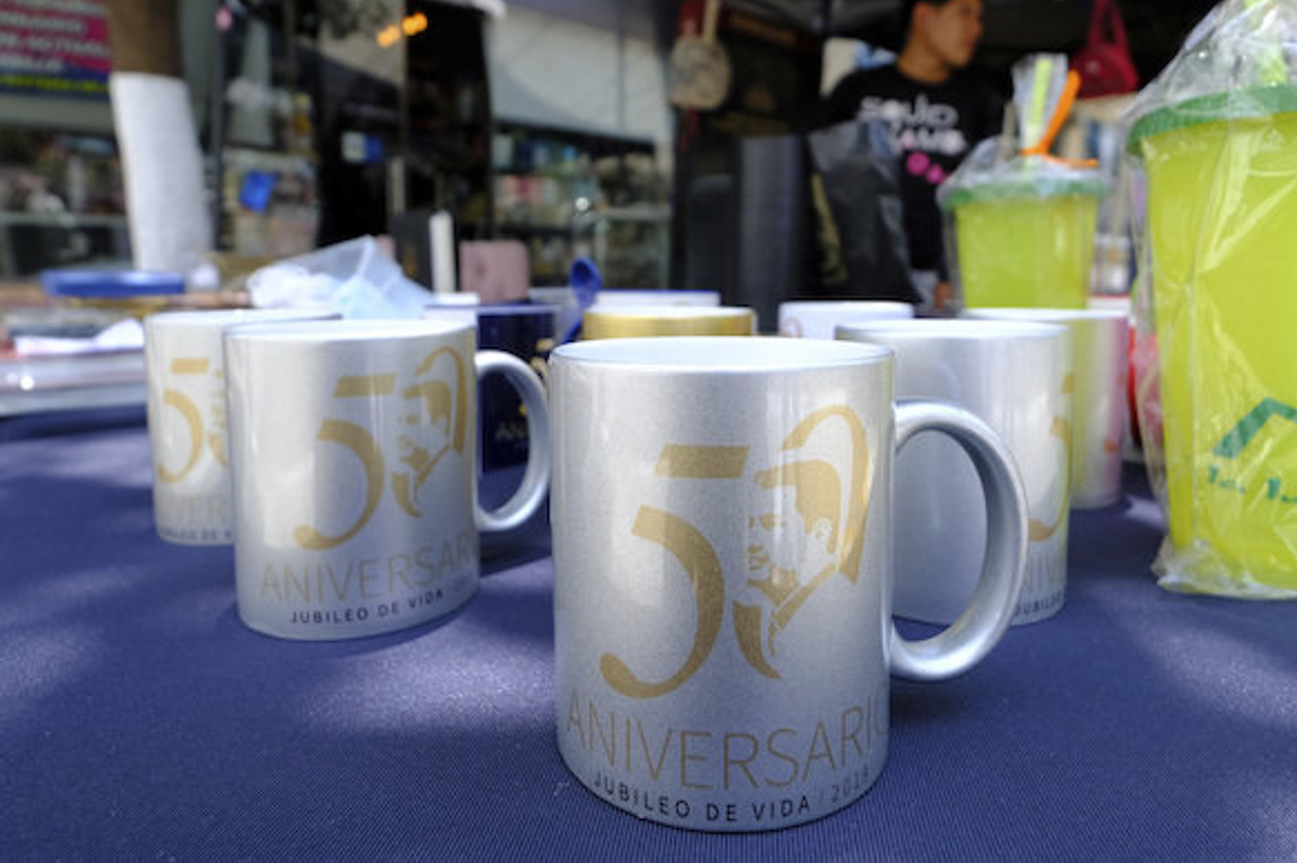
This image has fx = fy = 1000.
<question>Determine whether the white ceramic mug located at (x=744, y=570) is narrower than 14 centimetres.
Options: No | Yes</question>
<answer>Yes</answer>
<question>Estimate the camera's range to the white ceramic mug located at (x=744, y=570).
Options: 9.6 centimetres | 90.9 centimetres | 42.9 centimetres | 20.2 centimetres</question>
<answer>20.2 centimetres</answer>
